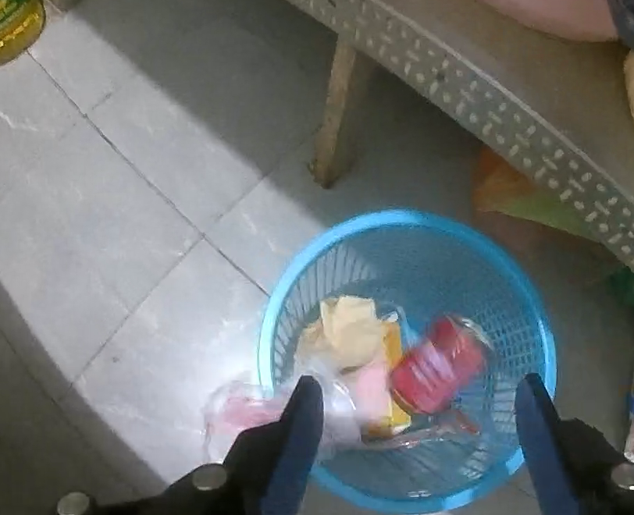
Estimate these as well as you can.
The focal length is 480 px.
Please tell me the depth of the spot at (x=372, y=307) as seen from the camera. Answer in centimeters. Looking through the camera, the spot at (x=372, y=307) is about 50.7 centimeters away.
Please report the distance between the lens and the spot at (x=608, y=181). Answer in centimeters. In camera coordinates, the spot at (x=608, y=181) has a depth of 26.6 centimeters.
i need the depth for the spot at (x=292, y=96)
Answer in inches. In this image, the depth of the spot at (x=292, y=96) is roughly 27.4 inches.
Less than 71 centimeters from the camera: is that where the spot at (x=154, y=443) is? yes
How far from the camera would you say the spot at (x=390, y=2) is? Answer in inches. The range from the camera to the spot at (x=390, y=2) is 11.8 inches.
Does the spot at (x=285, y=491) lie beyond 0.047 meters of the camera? yes
